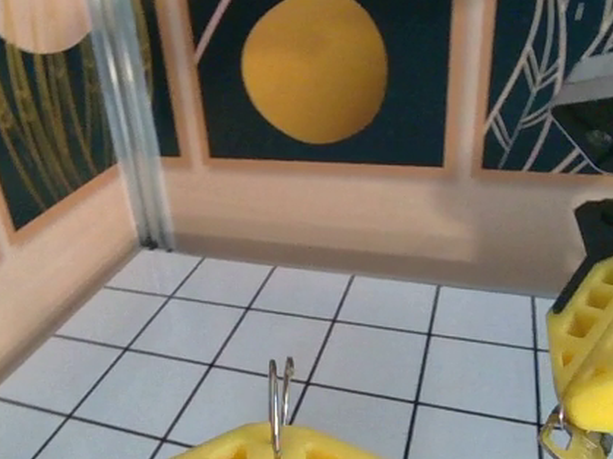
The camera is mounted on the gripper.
Q1. How far does the camera sit from the surface at (448, 214)?
A1. 730 millimetres.

Q2. Can you tell how far the surface at (408, 135) is from the camera?
A2. 699 millimetres.

Q3. closest to cam between the surface at (468, 294) and the surface at (509, 437)?
A3. The surface at (509, 437).

Q4. How far does the surface at (65, 173) sit from the surface at (47, 307)?
A4. 163 millimetres.

Q5. Tell me the distance from the viewpoint to the surface at (65, 173).
A5. 683 millimetres.

Q6. If I drew a straight line from the surface at (468, 294) to the surface at (448, 214), how long would it be?
A6. 115 millimetres.

Q7. How far does the surface at (509, 437) sit from the surface at (464, 452)?
A7. 42 millimetres.

